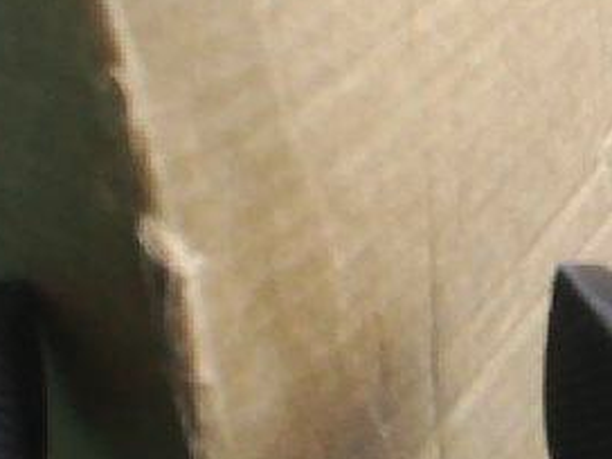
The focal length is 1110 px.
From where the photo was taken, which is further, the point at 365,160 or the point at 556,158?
the point at 556,158

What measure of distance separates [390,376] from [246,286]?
0.106 feet

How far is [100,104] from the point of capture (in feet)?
0.307

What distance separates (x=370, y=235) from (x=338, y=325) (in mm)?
11

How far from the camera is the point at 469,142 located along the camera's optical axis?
14.4cm

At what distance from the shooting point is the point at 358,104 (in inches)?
4.77

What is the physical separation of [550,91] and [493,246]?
0.026 m

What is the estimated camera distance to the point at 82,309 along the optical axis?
11.4 centimetres

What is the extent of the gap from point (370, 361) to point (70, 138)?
0.162 ft

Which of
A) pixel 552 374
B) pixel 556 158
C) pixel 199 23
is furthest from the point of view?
pixel 556 158

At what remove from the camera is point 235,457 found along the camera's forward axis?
11.5cm

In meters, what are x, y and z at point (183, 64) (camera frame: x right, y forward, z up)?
(-0.011, 0.097, 0.015)

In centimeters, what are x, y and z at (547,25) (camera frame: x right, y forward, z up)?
(3.5, 15.8, 2.9)

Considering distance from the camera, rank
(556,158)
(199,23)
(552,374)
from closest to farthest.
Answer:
1. (199,23)
2. (552,374)
3. (556,158)

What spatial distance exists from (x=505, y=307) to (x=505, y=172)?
0.064 ft

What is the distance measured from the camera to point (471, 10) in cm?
13.9

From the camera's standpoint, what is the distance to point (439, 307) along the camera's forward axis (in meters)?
0.144

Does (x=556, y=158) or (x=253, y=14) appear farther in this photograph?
(x=556, y=158)

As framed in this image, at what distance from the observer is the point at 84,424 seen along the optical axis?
12.6 centimetres

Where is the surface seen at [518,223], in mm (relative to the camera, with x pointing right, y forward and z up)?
(30, 160, 1)

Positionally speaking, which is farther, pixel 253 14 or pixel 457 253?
pixel 457 253

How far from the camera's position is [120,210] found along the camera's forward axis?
9.9cm
